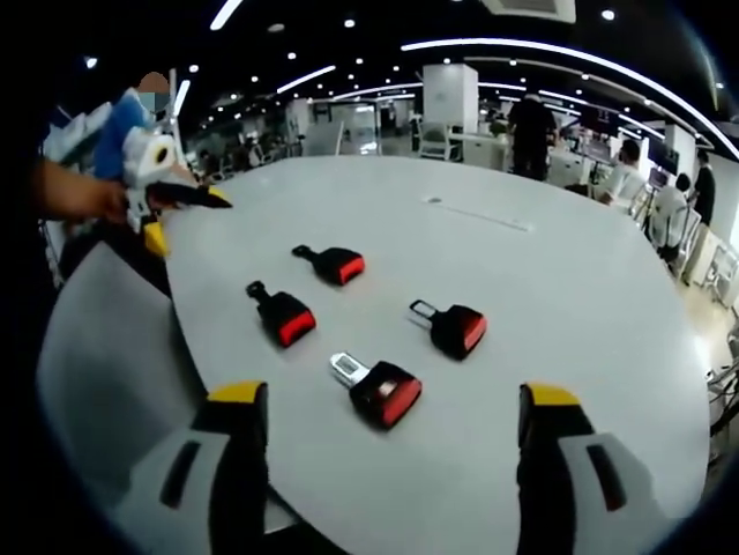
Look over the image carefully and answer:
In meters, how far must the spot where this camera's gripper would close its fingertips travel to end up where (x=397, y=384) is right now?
0.07

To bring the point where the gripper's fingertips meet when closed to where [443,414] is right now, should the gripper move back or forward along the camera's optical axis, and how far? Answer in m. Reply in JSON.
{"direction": "forward", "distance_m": 0.061}

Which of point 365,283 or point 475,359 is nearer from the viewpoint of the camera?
point 475,359

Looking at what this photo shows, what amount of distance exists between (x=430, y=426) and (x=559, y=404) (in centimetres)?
13.4

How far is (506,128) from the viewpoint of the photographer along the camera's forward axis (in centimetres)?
258.8

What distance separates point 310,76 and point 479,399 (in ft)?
23.60

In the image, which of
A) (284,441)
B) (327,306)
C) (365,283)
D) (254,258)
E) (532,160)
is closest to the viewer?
(284,441)

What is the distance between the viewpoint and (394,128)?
5.23 meters

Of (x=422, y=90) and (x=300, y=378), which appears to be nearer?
(x=300, y=378)

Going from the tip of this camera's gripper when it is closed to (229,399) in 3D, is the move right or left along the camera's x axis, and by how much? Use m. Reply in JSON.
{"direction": "left", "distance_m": 0.067}

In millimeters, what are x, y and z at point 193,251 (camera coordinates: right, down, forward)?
(-491, -76, 495)

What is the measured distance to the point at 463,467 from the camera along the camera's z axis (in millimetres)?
144

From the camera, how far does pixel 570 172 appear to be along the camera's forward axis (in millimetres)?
2085

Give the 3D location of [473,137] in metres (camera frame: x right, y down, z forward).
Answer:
(1.256, -1.946, 2.726)

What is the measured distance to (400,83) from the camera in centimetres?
465.2

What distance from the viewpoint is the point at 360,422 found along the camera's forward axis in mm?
187

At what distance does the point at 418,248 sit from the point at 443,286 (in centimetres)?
10.7

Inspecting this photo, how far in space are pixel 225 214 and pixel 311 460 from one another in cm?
82.0

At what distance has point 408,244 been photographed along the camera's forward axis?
42.3cm

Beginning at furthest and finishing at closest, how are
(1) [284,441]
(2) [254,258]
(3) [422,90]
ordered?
1. (3) [422,90]
2. (2) [254,258]
3. (1) [284,441]

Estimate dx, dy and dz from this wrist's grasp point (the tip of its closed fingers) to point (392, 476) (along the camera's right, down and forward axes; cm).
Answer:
(0.4, 9.2, 2.0)

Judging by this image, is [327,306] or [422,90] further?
[422,90]

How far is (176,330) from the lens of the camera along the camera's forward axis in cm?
29.1

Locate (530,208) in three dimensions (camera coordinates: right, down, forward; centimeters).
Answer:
(40.9, -19.7, 55.9)

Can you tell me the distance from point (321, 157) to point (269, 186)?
0.65 meters

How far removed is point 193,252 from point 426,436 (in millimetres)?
641

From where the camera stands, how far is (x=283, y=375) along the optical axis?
22.7cm
